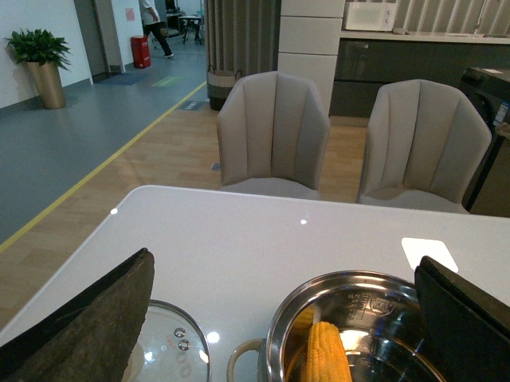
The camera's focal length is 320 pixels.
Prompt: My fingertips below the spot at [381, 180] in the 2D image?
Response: Yes.

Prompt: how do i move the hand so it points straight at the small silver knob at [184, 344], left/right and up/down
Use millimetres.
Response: Shift 110 millimetres left and 350 millimetres down.

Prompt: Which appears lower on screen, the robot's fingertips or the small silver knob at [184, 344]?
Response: The small silver knob at [184, 344] is lower in the photo.

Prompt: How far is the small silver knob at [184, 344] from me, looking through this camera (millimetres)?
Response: 462 millimetres.

